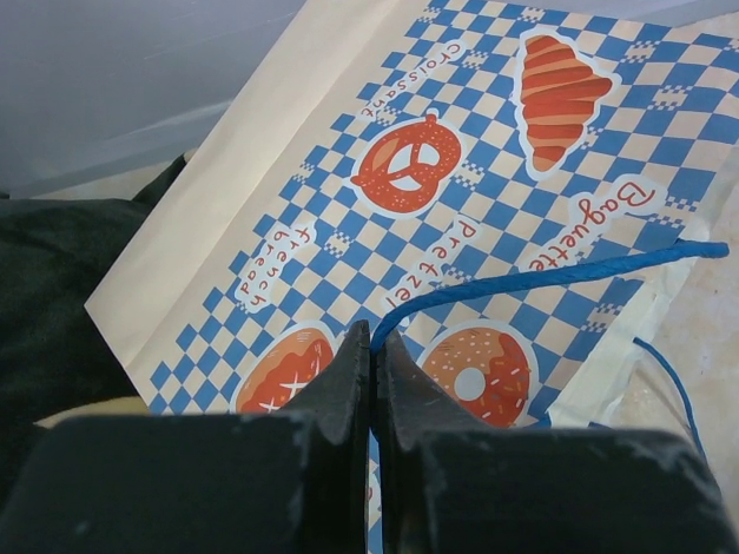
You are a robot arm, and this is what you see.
What is the distance between the camera and the spot at pixel (76, 197) in inches? No need to be exact. -> 19 inches.
Tell me if the spot at pixel (282, 139) is farther away than the spot at pixel (30, 18). Reply YES or NO. -> NO.
Give the depth of the spot at pixel (335, 321) relative to the camera. Use inches. No need to be exact. -> 9 inches.
depth of the spot at pixel (178, 104)
Use inches. No need to be exact. -> 18 inches.
